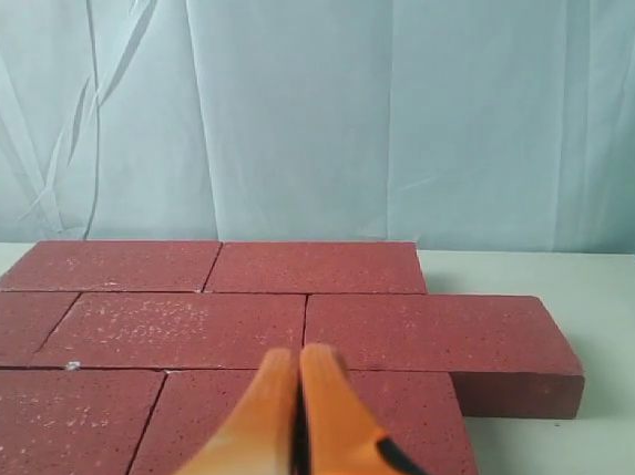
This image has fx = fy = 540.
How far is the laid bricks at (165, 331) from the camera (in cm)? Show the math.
Actual size ≈ 23.8 cm
Edges: (53, 331), (301, 331)
Size in pixels = 301 - 53 = 248 px
Distance = focal length × actual size / size in pixels = 540 × 23.8 / 248 = 51.8 cm
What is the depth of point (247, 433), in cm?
8.1
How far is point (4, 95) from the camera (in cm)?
74.7
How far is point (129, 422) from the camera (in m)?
0.42
